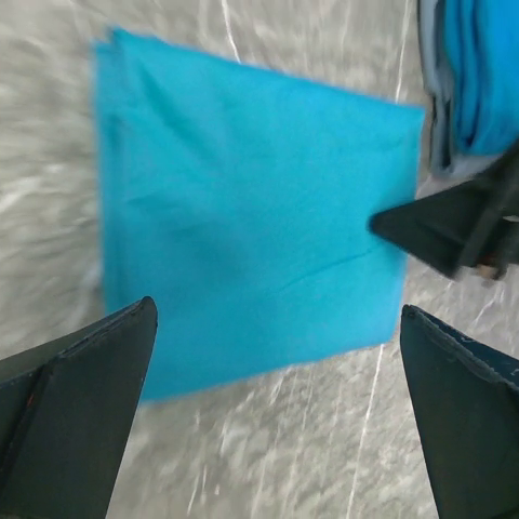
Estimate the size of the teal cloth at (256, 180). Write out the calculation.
Physical size ≈ 19.1 cm
Endpoints: (253, 374), (259, 69)
Size in the image = √((259 − 253)² + (374 − 69)²) = 305 px
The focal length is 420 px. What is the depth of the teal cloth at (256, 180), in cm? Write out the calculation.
Depth = focal length × physical size / size in the image = 420 × 19.1 / 305 = 26.3 cm
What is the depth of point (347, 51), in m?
0.358
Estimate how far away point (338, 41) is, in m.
0.352
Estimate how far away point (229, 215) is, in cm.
25.5
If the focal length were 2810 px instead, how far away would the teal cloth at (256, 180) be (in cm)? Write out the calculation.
Depth = focal length × physical size / size in the image = 2810 × 19.1 / 305 = 176.0 cm
